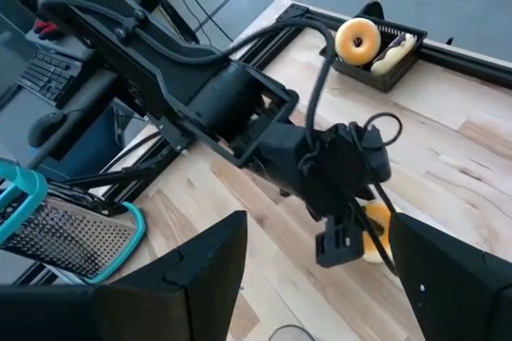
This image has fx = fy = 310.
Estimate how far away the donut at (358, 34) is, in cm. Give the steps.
Actual size ≈ 7.8 cm
Opposite edges: (357, 18), (357, 65)
Size in pixels = 65 − 18 = 47 px
Distance from the camera = focal length × actual size / size in pixels = 310 × 7.8 / 47 = 51.4 cm
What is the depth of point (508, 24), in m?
1.576
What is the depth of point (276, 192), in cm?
53.3
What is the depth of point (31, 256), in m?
0.505
